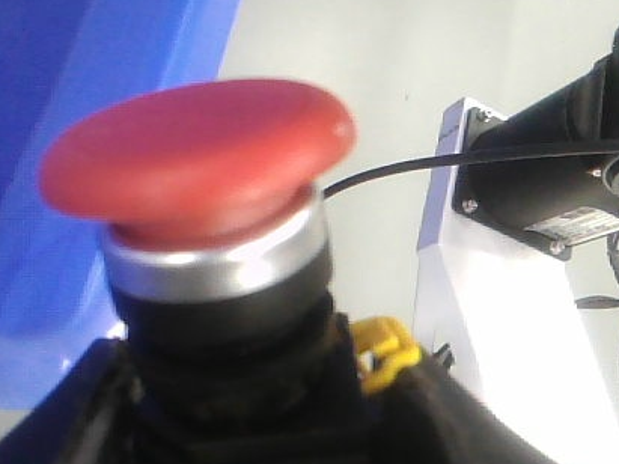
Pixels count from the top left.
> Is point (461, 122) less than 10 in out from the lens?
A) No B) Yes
A) No
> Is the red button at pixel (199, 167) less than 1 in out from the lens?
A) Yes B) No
B) No
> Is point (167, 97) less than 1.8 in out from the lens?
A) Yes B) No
B) No
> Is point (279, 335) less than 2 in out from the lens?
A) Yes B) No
B) No
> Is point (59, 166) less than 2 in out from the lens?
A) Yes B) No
B) No
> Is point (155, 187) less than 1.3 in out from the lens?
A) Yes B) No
B) No
